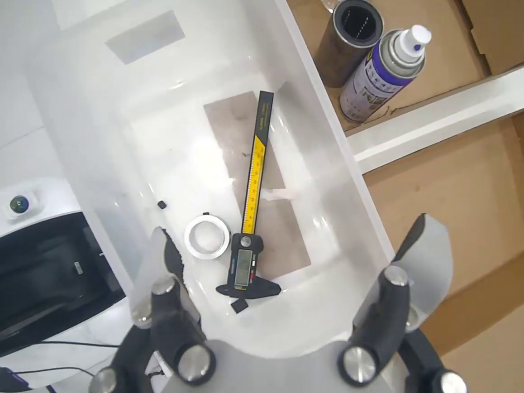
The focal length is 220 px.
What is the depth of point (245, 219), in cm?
24.2
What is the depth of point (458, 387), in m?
0.060
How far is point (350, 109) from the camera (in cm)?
24.1
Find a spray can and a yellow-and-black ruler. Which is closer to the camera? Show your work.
Spray can: pixel (395, 61), depth: about 16.5 cm
Yellow-and-black ruler: pixel (244, 285), depth: about 23.9 cm
Compare the depths: 16.5 < 23.9
Closer: spray can
